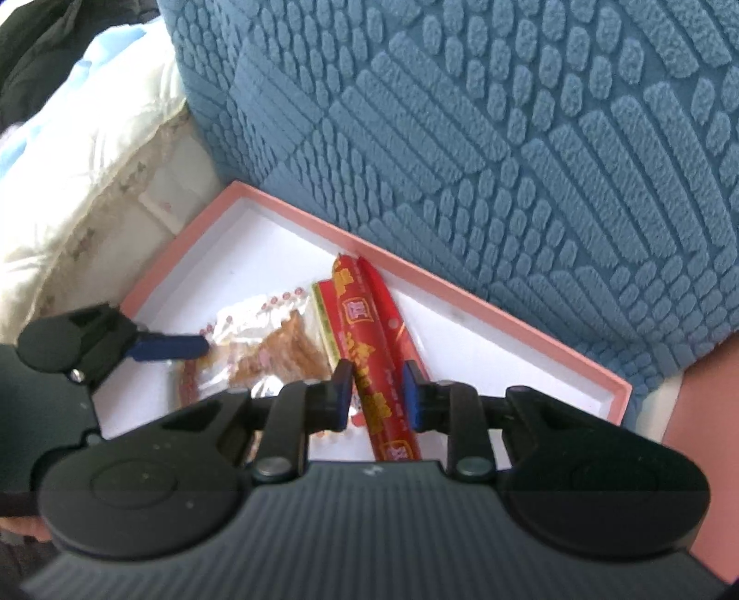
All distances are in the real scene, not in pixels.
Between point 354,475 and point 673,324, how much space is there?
0.155m

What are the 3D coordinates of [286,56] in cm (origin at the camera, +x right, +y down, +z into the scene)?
(-4.4, -11.2, 13.3)

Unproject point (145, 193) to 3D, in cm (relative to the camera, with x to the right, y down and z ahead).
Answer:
(-16.4, -6.9, 19.7)

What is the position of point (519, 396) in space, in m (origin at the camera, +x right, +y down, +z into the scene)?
(0.038, 0.029, 0.084)

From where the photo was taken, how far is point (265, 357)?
0.208 meters

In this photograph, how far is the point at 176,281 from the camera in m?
0.254

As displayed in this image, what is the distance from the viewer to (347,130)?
6.13 inches

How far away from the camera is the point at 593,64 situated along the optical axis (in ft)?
0.234

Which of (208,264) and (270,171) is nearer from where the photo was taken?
(270,171)

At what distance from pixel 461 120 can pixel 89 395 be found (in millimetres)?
226

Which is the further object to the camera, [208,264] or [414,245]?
[208,264]

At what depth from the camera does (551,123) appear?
9.6cm

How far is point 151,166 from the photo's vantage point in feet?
0.634

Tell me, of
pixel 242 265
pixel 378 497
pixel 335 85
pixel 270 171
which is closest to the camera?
pixel 378 497

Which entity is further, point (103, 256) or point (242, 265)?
point (242, 265)

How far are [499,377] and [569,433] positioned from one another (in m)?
0.134

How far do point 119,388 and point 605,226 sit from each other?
0.349 m

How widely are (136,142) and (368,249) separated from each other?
0.596ft

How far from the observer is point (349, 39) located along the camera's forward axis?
0.370 ft

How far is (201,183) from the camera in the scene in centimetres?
23.8

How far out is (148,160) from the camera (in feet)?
0.621

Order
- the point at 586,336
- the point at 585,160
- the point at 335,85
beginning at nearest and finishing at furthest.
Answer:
1. the point at 585,160
2. the point at 335,85
3. the point at 586,336

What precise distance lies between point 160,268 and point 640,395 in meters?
0.356
